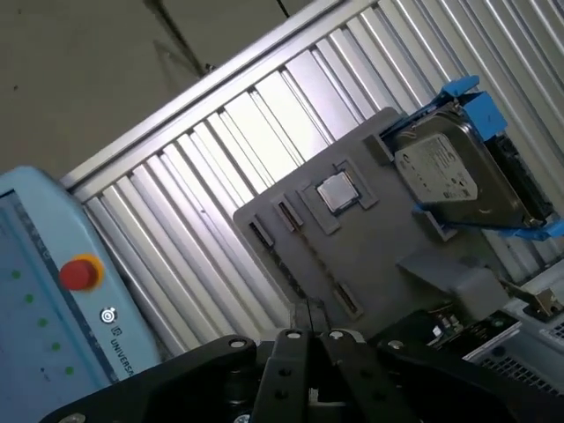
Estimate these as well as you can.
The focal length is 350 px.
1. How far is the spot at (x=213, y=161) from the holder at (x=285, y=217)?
Close to 10.0cm.
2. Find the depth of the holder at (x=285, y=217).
I'd estimate 34.7cm.
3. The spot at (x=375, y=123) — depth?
Close to 36.4cm.
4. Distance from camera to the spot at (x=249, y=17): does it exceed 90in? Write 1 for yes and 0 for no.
0
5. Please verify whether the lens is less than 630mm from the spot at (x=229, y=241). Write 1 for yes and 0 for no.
1
